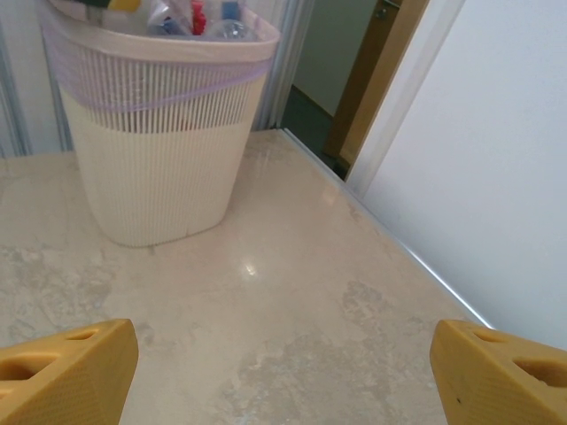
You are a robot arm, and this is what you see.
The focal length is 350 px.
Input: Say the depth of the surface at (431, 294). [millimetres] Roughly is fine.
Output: Approximately 582 mm
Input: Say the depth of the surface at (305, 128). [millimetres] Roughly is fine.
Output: Approximately 2711 mm
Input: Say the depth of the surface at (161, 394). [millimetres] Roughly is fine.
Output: Approximately 371 mm
